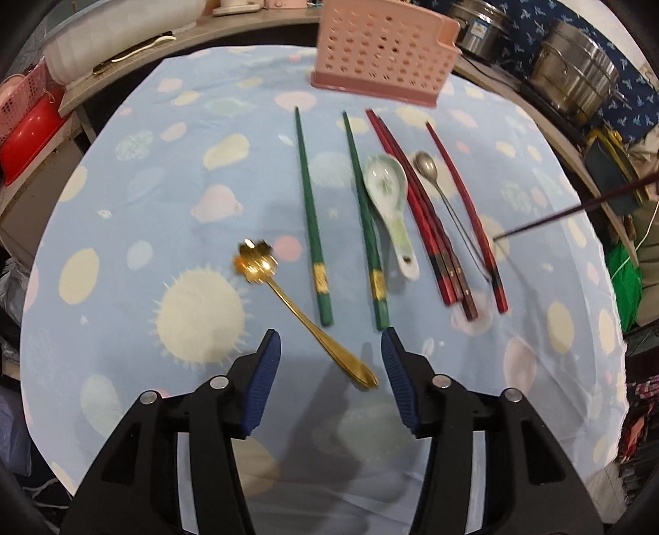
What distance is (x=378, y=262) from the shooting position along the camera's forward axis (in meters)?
0.172

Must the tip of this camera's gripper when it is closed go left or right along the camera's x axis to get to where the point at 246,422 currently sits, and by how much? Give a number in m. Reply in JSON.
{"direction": "left", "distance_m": 0.025}

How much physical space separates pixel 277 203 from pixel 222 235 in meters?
0.048

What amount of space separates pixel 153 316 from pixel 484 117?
0.498 m

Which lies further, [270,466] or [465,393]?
[270,466]

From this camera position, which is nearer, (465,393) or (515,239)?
(465,393)

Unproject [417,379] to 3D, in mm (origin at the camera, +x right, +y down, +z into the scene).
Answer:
(31, 40, 79)

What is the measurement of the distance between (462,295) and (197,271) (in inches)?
7.43

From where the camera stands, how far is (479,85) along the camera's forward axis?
420mm

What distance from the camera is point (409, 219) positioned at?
0.198m

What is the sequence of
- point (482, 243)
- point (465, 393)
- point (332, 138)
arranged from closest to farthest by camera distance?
point (465, 393) < point (482, 243) < point (332, 138)

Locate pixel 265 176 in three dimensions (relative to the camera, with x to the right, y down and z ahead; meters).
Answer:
(-0.053, -0.074, 0.195)

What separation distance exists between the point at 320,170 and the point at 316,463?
0.217 meters

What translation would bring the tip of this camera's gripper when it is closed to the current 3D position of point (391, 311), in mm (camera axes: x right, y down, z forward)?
(40, -6, 31)

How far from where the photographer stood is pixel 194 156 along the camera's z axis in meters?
0.198

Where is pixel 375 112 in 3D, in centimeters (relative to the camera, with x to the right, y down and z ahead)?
(5.4, -18.8, 26.2)

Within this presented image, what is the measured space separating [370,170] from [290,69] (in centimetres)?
24.7

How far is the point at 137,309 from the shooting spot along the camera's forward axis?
0.136 meters

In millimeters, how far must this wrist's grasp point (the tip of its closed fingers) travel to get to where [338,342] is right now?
22

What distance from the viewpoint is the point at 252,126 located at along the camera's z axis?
222 millimetres

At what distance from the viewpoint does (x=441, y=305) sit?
168 mm

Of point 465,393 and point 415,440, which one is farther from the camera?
point 415,440

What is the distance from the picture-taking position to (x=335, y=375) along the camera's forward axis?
0.140m

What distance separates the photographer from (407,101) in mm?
285

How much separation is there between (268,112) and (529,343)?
34.3 centimetres

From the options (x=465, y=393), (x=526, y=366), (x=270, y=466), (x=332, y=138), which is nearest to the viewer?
(x=465, y=393)

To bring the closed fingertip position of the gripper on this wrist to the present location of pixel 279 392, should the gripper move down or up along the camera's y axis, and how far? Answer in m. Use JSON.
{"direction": "down", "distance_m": 0.037}
